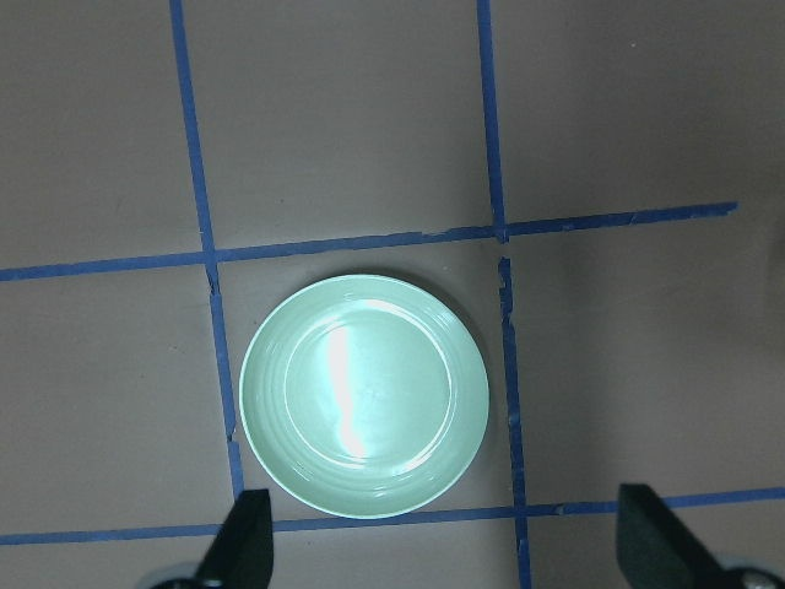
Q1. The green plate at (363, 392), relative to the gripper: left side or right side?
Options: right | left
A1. left

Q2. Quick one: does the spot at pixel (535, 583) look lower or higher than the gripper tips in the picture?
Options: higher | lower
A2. lower

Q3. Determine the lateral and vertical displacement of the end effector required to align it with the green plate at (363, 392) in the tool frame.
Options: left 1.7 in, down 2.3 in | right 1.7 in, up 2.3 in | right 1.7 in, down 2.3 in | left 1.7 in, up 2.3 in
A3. left 1.7 in, down 2.3 in

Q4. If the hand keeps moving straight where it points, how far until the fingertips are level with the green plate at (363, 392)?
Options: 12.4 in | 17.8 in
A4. 12.4 in

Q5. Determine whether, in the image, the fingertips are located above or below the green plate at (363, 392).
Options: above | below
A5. below

